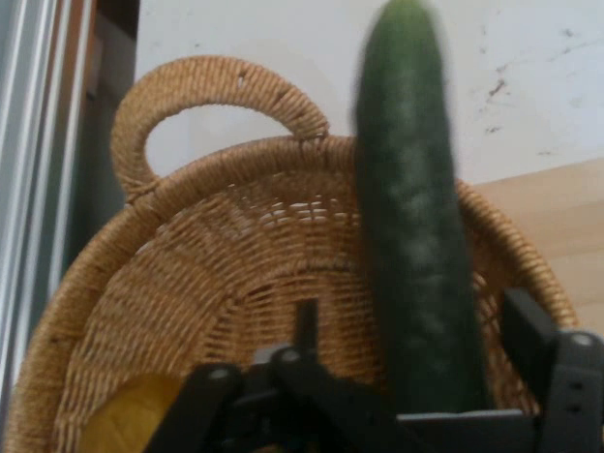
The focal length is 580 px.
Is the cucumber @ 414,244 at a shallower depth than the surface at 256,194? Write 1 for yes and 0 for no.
1
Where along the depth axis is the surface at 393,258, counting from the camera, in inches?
9.2
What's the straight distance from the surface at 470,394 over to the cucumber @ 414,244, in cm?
5.9
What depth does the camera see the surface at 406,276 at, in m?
0.229
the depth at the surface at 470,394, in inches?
8.5
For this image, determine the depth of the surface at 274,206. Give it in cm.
31.2
